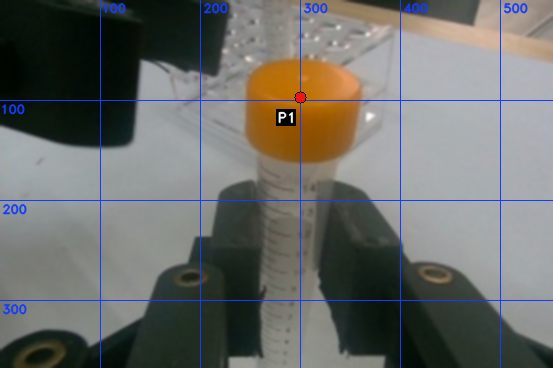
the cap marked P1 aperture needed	18 millimetres
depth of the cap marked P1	61 millimetres
